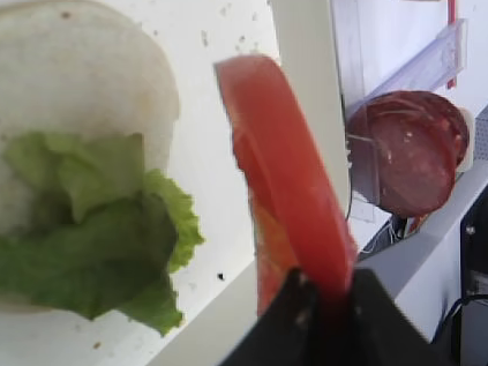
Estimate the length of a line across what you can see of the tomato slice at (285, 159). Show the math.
Real span ≈ 4.5 cm
Opposite edges: (268, 58), (306, 274)
Span in pixels = √((306 − 268)² + (274 − 58)²) = 219 px
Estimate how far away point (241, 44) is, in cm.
22.3
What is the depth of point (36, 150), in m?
0.146
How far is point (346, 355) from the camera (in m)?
0.105
